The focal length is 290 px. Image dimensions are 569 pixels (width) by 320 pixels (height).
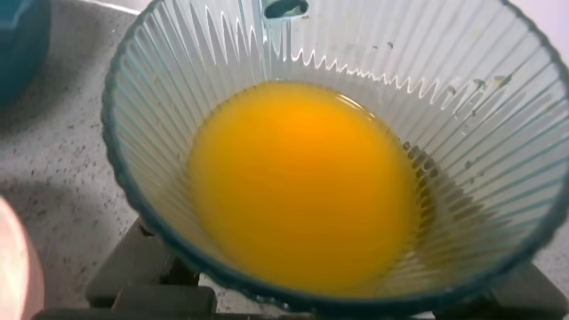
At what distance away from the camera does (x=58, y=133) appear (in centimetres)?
23.3

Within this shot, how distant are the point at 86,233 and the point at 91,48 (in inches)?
7.95

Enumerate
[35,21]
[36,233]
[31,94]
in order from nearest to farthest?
1. [36,233]
2. [35,21]
3. [31,94]

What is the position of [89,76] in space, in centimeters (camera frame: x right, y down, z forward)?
(-18.5, -8.4, 27.4)

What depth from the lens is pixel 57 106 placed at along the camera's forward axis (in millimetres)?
247

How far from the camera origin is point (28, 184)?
8.10 inches

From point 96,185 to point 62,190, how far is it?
0.022 meters

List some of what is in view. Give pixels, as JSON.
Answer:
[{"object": "liquid", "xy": [302, 181]}, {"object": "cup", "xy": [498, 124]}]

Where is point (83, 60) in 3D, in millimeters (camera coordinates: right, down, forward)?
(-197, -101, 282)

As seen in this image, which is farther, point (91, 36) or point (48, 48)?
point (91, 36)

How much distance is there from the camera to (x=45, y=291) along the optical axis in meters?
0.174

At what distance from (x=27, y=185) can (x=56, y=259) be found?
0.206 ft

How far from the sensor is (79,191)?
0.695 feet

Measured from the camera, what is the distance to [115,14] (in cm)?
33.2

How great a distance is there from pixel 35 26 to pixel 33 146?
0.090 meters

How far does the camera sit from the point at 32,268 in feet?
0.399

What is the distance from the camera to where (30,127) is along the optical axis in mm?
230

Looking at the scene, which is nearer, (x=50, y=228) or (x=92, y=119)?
(x=50, y=228)
